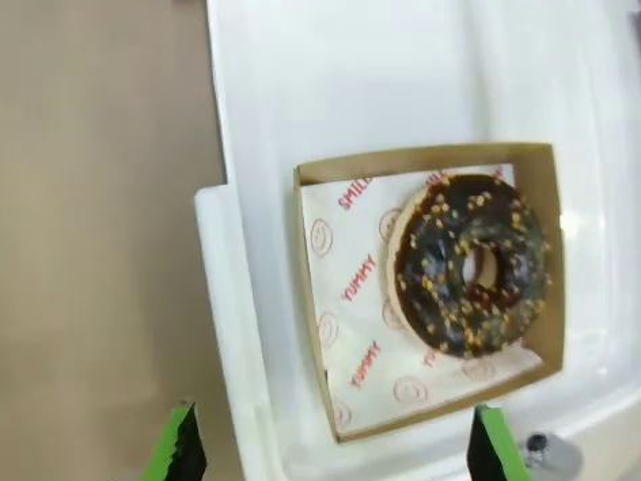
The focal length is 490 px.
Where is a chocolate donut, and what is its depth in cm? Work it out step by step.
Pixel: (465, 216)
Edge pixels: (467, 175), (467, 356)
Apparent size = 356 - 175 = 181 px
Actual size: about 9.0 cm
Depth = focal length * actual size / apparent size = 490 * 9.0 / 181 = 24.4 cm
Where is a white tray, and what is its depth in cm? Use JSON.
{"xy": [353, 48], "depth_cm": 23.2}
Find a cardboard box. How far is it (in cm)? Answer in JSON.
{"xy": [531, 159], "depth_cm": 23.9}
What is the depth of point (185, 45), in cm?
21.4
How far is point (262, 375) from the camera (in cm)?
22.4
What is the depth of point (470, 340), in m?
0.23
